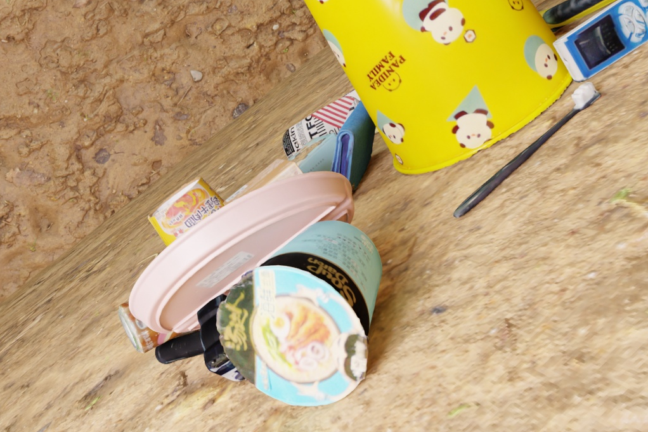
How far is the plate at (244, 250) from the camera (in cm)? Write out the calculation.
Endpoints: (137, 319), (344, 176)
Actual size ≈ 23.1 cm
Size in pixels = √((344 - 137)² + (319 - 176)²) = 252 px
Focal length ≈ 580 px
Depth = focal length × actual size / size in pixels = 580 × 23.1 / 252 = 53.2 cm
